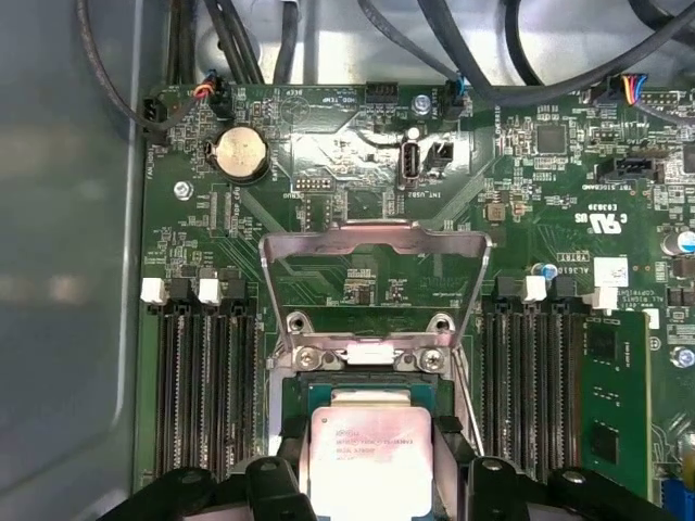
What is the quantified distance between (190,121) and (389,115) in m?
0.08

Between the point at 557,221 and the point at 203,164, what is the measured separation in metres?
0.14

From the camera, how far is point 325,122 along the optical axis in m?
0.17

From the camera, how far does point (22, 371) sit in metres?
0.11

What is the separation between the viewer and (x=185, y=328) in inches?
6.47

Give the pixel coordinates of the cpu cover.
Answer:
(375, 242)

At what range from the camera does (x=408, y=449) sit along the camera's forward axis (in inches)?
5.99

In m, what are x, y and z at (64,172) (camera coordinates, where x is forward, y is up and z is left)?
(0.128, 0.028, 0.084)

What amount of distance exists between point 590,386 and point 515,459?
0.128 feet

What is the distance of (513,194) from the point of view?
170 millimetres

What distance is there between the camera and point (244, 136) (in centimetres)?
16.7

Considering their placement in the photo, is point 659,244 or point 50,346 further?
point 659,244

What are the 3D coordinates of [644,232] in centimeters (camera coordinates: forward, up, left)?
(16.8, 1.3, -11.8)

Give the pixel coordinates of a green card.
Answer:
(610, 403)

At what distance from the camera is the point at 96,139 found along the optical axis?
0.14 metres

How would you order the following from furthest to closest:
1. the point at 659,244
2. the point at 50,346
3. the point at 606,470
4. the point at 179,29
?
1. the point at 179,29
2. the point at 659,244
3. the point at 606,470
4. the point at 50,346

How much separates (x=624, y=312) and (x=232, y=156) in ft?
0.49

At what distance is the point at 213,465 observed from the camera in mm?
163

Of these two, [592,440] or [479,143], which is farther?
[479,143]
